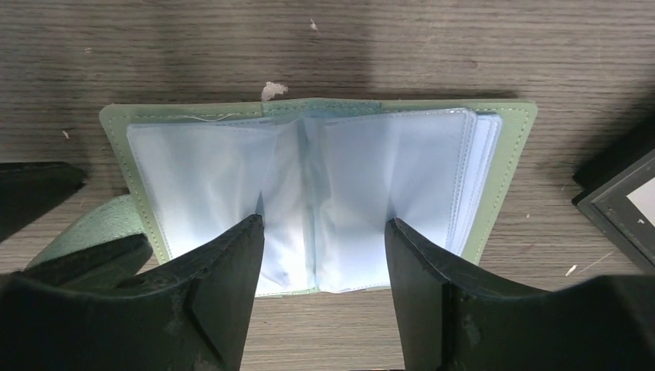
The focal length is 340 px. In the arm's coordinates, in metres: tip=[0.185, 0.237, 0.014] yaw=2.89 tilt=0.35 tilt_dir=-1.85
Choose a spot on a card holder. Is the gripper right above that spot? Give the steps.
Card holder: at (201, 171)
Where the gripper would land: (322, 224)
Offset right in the image ≈ -0.048 m
Offset up in the image ≈ 0.029 m
Image right, in the arm's axes = (cos(yaw), sin(yaw)) = (cos(2.89), sin(2.89)) = (-0.969, 0.249)
Image up, in the arm's axes = (-sin(yaw), cos(yaw)) = (-0.249, -0.969)
Move = offset right × image right + offset up × image up = -0.048 × (-0.969, 0.249) + 0.029 × (-0.249, -0.969) = (0.039, -0.040) m
Target = tip + move = (0.185, 0.237) + (0.039, -0.040) = (0.224, 0.197) m
Length of the move = √(0.039² + (-0.040)²) = 0.056 m
Lined up (within 0.02 m)? 0.056 ≥ 0.02, so no
